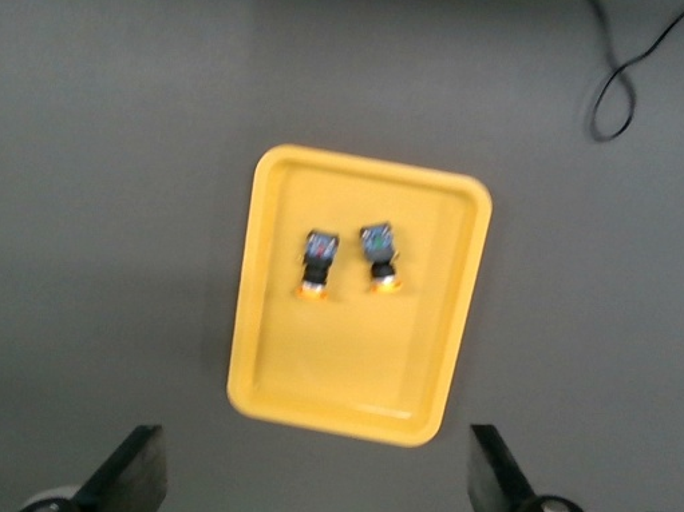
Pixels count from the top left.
Operator: So how far away from us is the yellow tray at pixel (x=351, y=380) in this picture (cm)? Format: JSON
Robot: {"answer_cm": 65.3}
